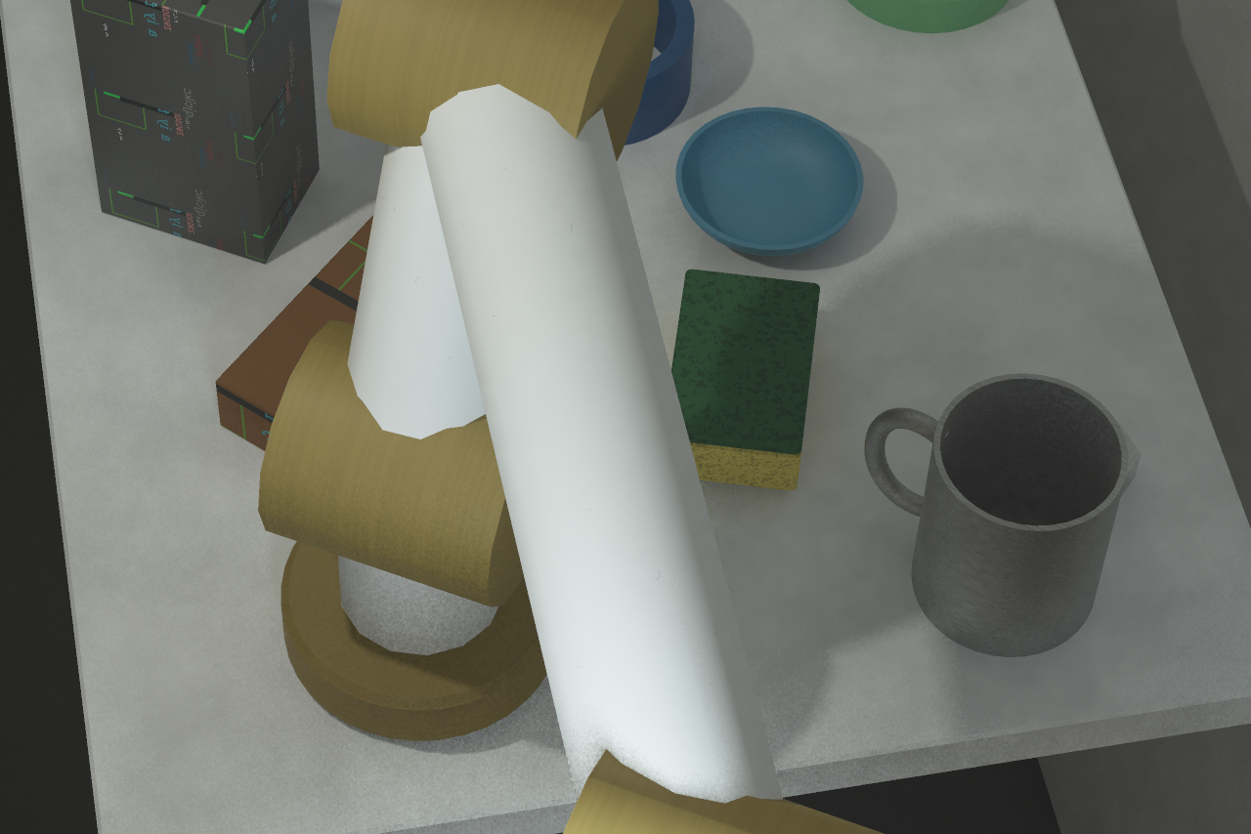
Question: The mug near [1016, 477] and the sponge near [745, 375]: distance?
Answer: I'd say 0.14 m.

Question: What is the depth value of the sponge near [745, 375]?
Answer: It's about 1.66 m away.

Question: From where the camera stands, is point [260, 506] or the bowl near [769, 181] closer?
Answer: Point [260, 506] is nearer.

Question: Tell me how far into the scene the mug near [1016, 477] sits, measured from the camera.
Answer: Estimated at 1.64 m.

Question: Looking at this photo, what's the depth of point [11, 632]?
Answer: The depth is 2.62 m.

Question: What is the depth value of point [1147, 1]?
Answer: About 2.05 m.

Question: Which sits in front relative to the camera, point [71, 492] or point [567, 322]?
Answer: Point [567, 322] is nearer.

